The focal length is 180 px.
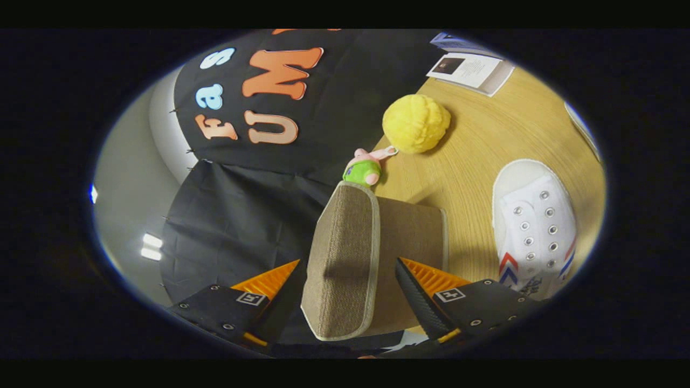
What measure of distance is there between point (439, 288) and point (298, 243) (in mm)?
987

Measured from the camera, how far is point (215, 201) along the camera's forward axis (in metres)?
0.877

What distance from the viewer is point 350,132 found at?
2.719 ft

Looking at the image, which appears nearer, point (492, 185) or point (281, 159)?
point (492, 185)

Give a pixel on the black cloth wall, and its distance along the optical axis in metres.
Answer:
(243,215), 0.923 metres

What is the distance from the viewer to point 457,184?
0.747 feet

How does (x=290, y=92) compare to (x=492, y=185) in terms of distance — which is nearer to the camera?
(x=492, y=185)

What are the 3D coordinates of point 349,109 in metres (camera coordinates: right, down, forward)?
(-0.004, -0.478, 0.707)

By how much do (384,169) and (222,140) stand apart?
1.014m

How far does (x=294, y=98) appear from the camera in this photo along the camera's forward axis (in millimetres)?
655

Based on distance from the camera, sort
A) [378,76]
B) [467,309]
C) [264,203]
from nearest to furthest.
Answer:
[467,309] < [378,76] < [264,203]

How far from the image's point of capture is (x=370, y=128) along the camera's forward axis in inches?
31.11

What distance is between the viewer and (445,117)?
0.828ft

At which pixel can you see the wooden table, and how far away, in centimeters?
(485, 140), 18.1 centimeters

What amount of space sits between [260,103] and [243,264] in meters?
0.984

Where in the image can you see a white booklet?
[470,69]

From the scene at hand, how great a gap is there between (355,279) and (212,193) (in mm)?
1176

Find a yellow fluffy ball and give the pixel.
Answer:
(416,122)

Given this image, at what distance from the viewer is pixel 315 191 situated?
1.161 m

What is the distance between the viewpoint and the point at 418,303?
8.8 cm

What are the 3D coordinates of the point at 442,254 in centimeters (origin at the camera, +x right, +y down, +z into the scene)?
(12.2, 8.1, 20.1)

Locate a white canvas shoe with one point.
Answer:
(533, 231)
